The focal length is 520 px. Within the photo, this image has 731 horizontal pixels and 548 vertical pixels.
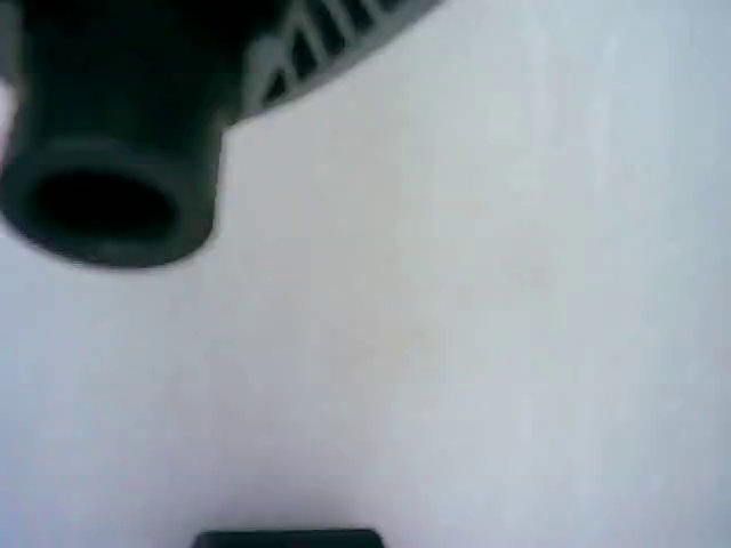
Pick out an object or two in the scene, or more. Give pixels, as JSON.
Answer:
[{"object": "black sleeve", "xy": [109, 171]}]

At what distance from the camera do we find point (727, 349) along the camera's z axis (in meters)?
0.19
